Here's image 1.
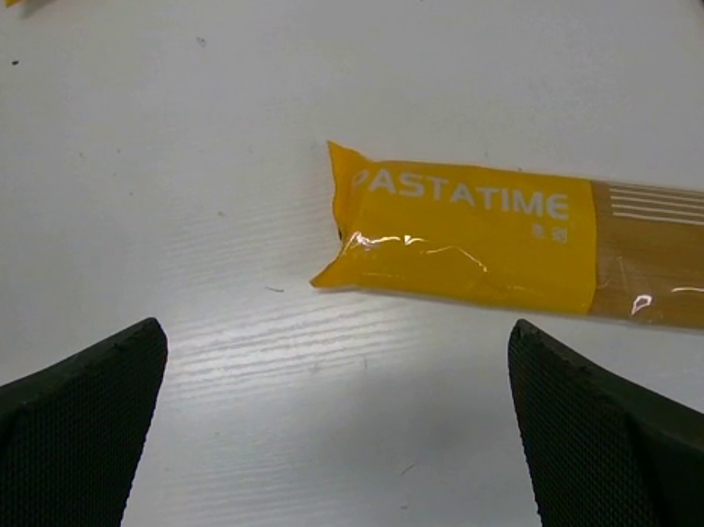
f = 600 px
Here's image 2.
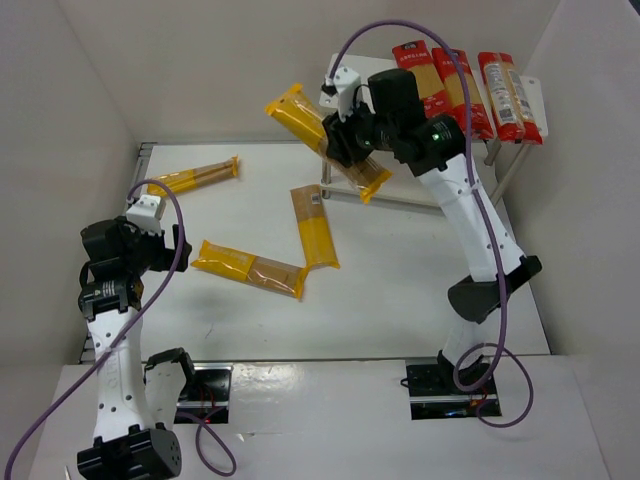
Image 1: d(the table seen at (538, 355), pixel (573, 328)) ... 24.3 centimetres
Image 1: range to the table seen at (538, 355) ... 11.9 centimetres
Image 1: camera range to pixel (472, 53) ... 37.7 centimetres
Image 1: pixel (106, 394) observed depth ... 11.6 centimetres
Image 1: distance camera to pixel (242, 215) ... 36.0 centimetres
